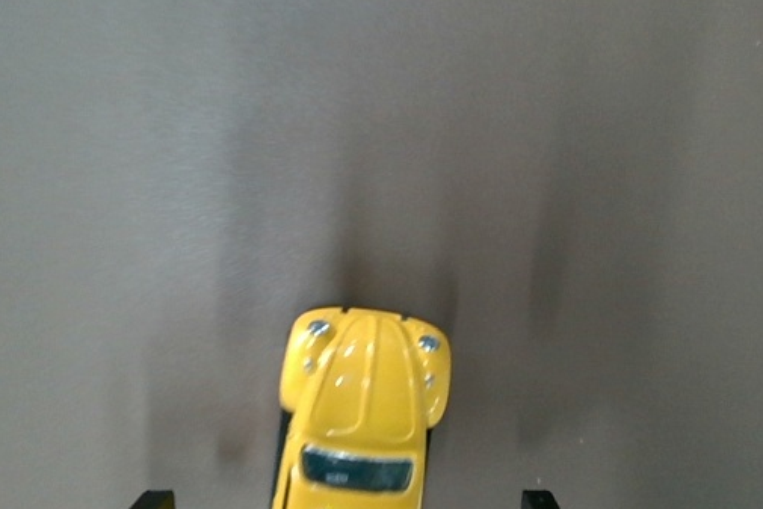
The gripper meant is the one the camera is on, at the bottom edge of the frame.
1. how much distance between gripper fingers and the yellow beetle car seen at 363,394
My estimate: 3.3 centimetres.
